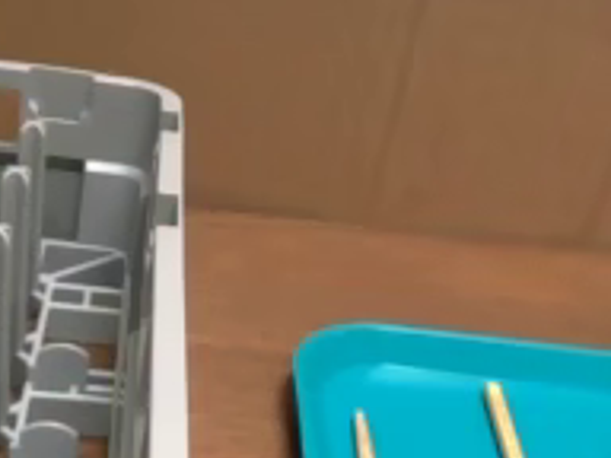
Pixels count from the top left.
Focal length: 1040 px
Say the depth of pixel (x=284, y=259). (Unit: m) It's about 0.571m away.
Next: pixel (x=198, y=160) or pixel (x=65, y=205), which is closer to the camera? It's pixel (x=65, y=205).
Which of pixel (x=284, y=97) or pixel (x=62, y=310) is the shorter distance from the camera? Pixel (x=62, y=310) sits closer.
